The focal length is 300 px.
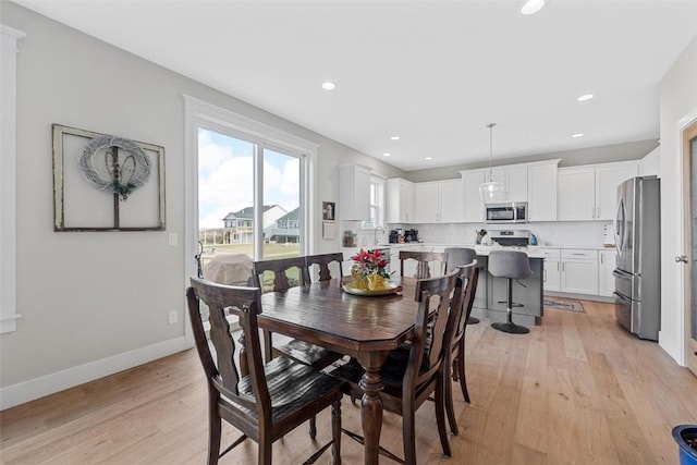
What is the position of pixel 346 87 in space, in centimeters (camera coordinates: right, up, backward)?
(-2, 153, -317)

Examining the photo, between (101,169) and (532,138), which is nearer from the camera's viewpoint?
(101,169)

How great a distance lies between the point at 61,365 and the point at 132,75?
2.36 metres

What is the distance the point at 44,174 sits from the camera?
213cm

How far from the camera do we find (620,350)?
2.96 m

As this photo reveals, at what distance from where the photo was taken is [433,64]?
2715 mm

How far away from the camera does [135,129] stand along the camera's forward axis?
8.51ft

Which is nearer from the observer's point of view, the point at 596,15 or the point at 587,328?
the point at 596,15

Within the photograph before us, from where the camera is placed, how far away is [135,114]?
2.59 metres

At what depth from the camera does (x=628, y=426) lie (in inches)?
71.6

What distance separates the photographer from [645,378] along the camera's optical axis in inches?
94.5

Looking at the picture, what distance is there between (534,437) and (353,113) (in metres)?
3.59

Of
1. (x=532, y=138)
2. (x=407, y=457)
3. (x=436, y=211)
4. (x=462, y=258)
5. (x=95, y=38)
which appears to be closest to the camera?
(x=407, y=457)

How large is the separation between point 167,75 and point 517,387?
13.2 feet

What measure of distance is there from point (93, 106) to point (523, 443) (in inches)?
147

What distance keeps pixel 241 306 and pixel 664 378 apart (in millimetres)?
3312

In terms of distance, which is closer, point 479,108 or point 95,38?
point 95,38

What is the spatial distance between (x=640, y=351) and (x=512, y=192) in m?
3.44

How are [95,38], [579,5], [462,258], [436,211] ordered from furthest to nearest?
1. [436,211]
2. [462,258]
3. [95,38]
4. [579,5]

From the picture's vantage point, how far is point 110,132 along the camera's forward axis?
2.46m

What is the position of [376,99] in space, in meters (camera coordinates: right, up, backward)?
(0.32, 1.53, -3.46)

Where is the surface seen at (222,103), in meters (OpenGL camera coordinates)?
(-1.37, 1.40, -3.28)

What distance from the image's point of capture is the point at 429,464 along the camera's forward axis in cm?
153
